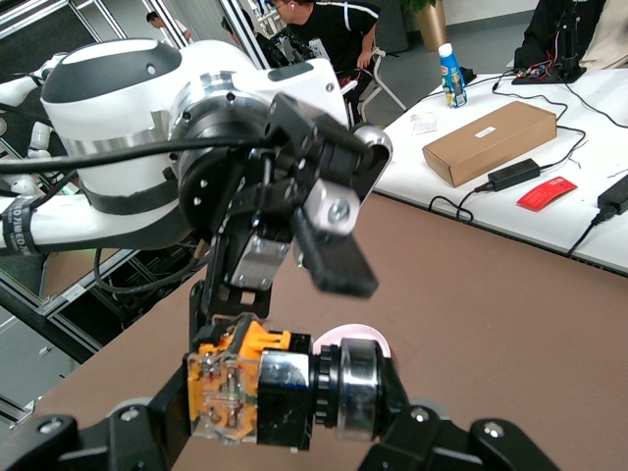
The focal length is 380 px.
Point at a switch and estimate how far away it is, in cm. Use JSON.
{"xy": [262, 392], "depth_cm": 12.3}
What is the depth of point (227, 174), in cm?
24.3
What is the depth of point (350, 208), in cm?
17.0
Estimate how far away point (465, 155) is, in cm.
97.5
